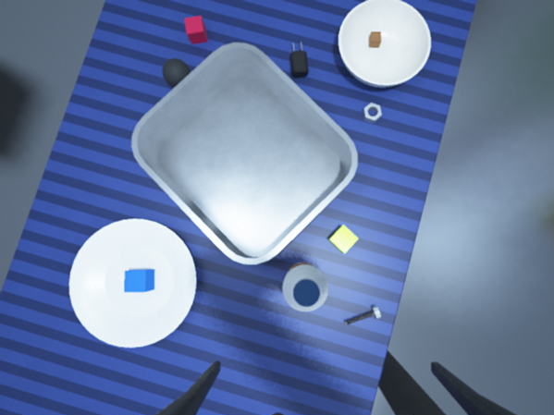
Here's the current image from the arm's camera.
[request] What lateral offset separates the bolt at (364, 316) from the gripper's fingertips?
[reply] right: 8.3 cm
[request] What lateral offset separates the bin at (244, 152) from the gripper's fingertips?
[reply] left: 10.5 cm
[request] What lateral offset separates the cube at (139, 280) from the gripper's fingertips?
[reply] left: 25.0 cm
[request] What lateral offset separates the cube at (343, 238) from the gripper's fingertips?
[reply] right: 5.0 cm
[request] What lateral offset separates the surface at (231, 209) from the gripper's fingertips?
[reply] left: 12.4 cm
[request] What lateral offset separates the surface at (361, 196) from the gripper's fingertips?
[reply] right: 8.3 cm
